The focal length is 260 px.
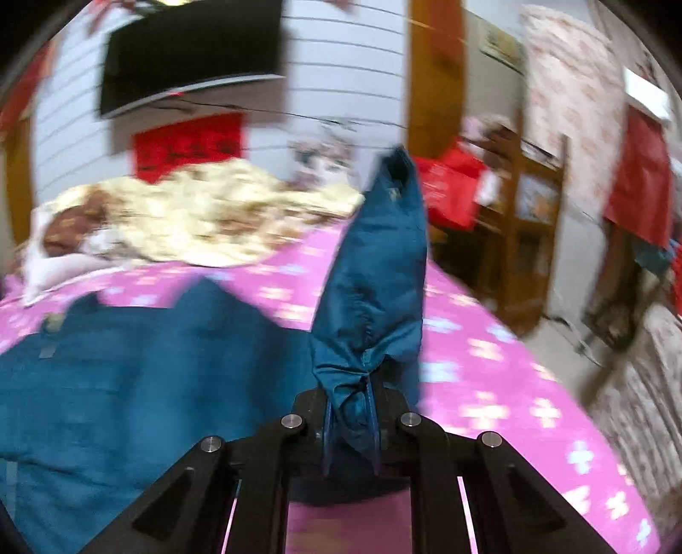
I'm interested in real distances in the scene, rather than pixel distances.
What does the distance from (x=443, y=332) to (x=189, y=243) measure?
0.64 meters

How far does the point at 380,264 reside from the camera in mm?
109

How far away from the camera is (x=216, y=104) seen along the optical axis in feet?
2.28

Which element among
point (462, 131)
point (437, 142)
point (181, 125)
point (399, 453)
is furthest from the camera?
point (437, 142)

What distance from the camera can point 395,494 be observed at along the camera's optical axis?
0.17 metres

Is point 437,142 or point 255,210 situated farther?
point 437,142

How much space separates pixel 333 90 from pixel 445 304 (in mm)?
948

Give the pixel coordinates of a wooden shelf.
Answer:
(520, 221)

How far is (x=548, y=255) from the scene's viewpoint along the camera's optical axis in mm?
887

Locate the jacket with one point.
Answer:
[128, 362]

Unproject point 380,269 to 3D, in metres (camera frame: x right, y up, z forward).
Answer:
(0.015, 0.014, 0.109)

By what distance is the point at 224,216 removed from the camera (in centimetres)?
71.4

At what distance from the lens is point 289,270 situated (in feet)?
1.57

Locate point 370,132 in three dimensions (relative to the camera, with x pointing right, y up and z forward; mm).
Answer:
(111, 707, 925)

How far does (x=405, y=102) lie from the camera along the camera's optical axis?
2.851ft

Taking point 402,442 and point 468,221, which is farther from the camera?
point 468,221

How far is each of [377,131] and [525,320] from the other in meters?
1.05

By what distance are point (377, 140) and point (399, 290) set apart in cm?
108.6

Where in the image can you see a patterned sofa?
(655,404)

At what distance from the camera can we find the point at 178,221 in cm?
67.8
